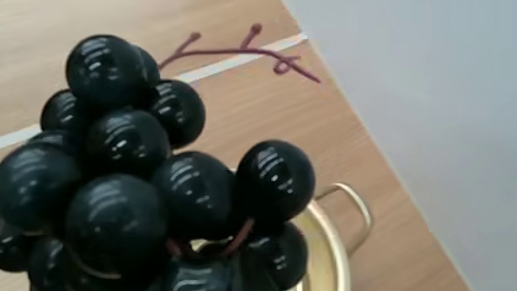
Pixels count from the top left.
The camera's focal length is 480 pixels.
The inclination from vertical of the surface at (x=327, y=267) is 76°.
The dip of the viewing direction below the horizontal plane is 63°.
